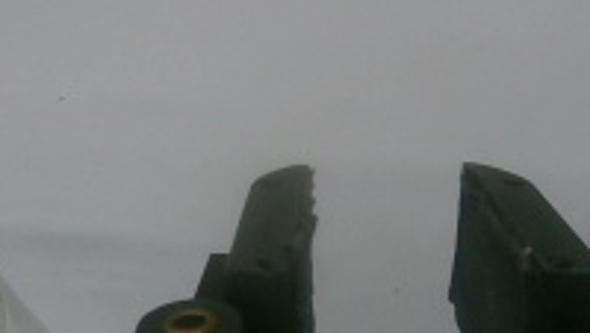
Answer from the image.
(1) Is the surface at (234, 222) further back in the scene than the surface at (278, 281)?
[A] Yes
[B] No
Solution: A
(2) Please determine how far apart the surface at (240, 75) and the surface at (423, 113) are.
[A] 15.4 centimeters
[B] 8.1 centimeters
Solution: B
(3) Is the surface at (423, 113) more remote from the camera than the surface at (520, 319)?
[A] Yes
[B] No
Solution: A
